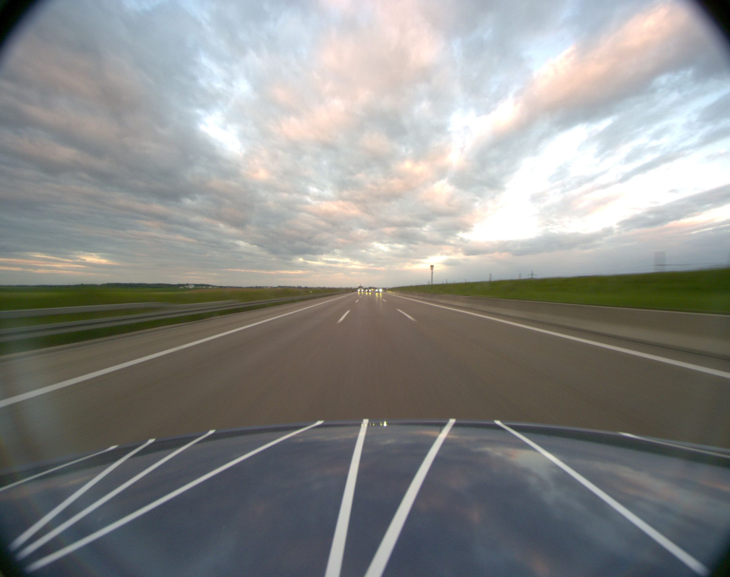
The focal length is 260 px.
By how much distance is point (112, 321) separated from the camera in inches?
345

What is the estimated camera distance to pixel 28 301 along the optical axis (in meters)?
9.39

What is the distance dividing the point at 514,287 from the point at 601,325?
4968 cm

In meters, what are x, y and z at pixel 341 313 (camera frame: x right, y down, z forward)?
(-1.69, 1.49, 17.18)

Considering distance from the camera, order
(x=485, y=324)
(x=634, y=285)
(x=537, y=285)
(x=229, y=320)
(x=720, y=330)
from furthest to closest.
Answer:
(x=537, y=285) > (x=634, y=285) > (x=229, y=320) > (x=485, y=324) > (x=720, y=330)

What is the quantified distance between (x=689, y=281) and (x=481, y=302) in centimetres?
2568

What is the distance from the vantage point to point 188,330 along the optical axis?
11.1 meters

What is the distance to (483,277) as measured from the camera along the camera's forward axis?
7595 cm

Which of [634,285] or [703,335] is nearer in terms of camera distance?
[703,335]

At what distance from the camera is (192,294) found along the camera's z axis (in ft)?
60.0

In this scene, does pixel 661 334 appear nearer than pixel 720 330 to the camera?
No

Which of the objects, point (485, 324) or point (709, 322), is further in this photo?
point (485, 324)

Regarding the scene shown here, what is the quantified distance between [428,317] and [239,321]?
34.1 feet

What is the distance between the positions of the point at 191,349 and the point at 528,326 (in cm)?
1191

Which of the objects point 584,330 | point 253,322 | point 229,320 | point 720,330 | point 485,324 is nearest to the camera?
point 720,330

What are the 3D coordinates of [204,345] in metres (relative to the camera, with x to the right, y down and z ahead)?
(-5.11, 1.69, 8.07)

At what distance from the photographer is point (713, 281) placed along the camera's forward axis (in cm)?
2307

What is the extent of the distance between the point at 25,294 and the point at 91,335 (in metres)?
4.33

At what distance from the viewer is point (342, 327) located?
36.5 ft

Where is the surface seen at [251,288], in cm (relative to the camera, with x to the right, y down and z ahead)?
(-1209, -35, 2692)

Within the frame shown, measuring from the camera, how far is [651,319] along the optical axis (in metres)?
6.36

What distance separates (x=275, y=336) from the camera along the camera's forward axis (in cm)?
928

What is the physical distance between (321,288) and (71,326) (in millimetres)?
60304
